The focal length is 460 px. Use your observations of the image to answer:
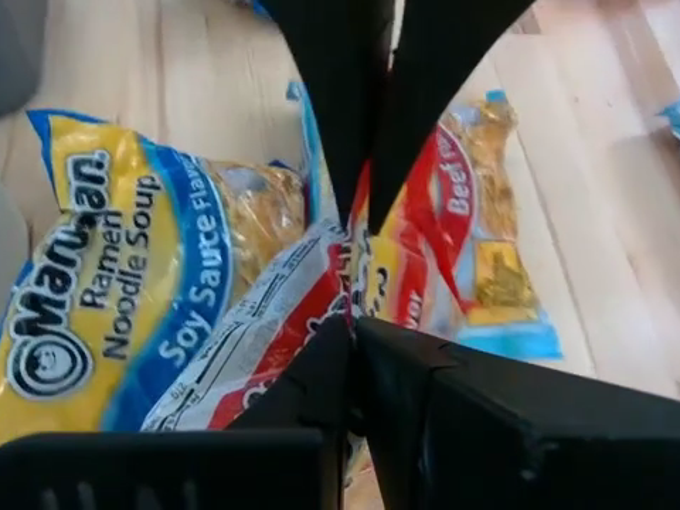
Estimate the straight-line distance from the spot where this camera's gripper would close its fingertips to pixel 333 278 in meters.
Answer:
0.018

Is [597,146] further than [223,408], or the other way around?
[597,146]

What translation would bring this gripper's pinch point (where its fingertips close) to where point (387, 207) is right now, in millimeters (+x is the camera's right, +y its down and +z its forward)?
(10, -32, 5)

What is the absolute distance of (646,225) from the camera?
0.925 feet

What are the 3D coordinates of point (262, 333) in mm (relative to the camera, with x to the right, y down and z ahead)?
(-19, 19, 112)

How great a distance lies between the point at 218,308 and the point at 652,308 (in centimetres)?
23.6

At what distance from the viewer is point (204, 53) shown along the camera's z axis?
25.5 cm

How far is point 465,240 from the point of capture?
205 mm

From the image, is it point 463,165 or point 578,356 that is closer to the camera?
point 463,165

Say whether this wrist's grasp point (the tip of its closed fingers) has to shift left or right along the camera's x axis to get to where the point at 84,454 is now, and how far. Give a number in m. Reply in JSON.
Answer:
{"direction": "left", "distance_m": 0.021}

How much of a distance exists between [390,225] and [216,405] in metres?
0.071

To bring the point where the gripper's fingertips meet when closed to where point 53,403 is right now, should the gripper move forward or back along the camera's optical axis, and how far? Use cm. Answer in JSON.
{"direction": "forward", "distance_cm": 2.2}

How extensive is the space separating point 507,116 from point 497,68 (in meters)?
0.075

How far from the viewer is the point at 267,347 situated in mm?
110

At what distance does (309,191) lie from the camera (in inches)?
8.35

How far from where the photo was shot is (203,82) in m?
0.248

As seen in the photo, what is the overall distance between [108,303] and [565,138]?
0.274 metres

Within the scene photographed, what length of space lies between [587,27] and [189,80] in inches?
10.94

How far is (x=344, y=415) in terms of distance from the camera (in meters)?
0.069

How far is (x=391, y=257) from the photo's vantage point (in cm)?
13.6

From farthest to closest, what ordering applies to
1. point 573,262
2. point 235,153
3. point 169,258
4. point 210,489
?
1. point 573,262
2. point 235,153
3. point 169,258
4. point 210,489

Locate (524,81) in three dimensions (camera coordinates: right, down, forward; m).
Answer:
(0.117, -0.111, 0.302)

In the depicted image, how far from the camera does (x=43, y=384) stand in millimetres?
130

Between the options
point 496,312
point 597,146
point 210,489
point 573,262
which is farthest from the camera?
point 597,146

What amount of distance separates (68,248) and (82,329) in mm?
27

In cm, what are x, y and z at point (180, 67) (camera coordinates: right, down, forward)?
(-8.8, -10.4, 24.8)

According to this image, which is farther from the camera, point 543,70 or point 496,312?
point 543,70
